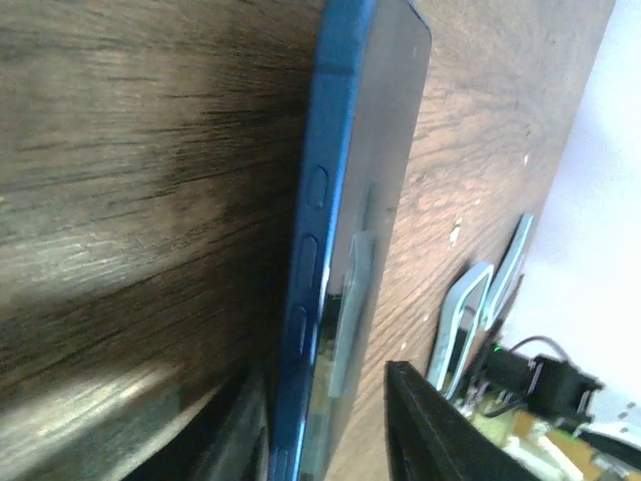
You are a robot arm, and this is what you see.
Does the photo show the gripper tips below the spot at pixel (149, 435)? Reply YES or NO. NO.
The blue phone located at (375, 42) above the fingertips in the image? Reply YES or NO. YES.
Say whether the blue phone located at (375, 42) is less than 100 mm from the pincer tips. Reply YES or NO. YES.
